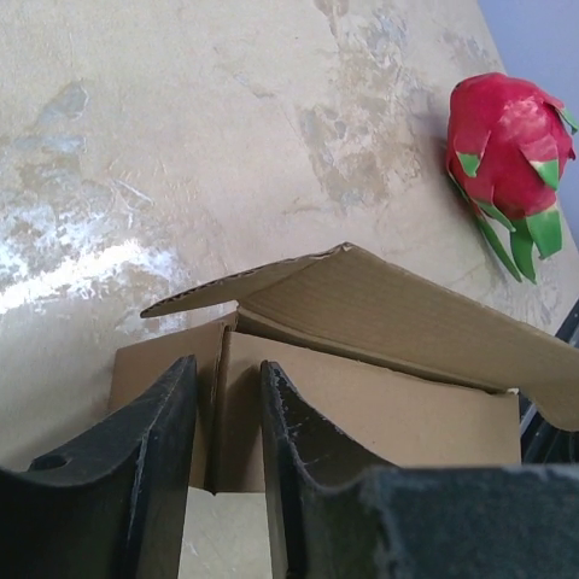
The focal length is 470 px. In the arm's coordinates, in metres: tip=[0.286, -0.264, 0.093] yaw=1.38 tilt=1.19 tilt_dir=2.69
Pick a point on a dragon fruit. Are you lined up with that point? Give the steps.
Dragon fruit: pixel (509, 144)
Going straight down, the gripper lands at: (227, 371)
Gap right in the image ≈ 0.261 m
Gap up in the image ≈ 0.192 m
Image right, in the arm's axes = (cos(yaw), sin(yaw)) = (cos(1.38), sin(1.38)) = (0.190, 0.982)
Image up, in the arm's axes = (-sin(yaw), cos(yaw)) = (-0.982, 0.190)
Move = gap right * image right + gap up * image up = 0.261 * (0.190, 0.982) + 0.192 * (-0.982, 0.190) = (-0.139, 0.293) m
Target = tip + move = (0.286, -0.264) + (-0.139, 0.293) = (0.147, 0.029) m
Distance to move = sqrt((-0.139)^2 + 0.293^2) = 0.324 m
Lined up (within 0.02 m)? 0.324 >= 0.02, so no
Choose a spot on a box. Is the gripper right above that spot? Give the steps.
Box: pixel (413, 367)
Going straight down, the gripper lands at: (227, 371)
Gap right in the image ≈ 0.086 m
Gap up in the image ≈ 0.007 m
Image right, in the arm's axes = (cos(yaw), sin(yaw)) = (cos(1.38), sin(1.38)) = (0.190, 0.982)
Image up, in the arm's axes = (-sin(yaw), cos(yaw)) = (-0.982, 0.190)
Move = gap right * image right + gap up * image up = 0.086 * (0.190, 0.982) + 0.007 * (-0.982, 0.190) = (0.009, 0.086) m
Target = tip + move = (0.286, -0.264) + (0.009, 0.086) = (0.295, -0.178) m
Distance to move = sqrt(0.009^2 + 0.086^2) = 0.086 m
Lined up (within 0.02 m)? 0.086 >= 0.02, so no
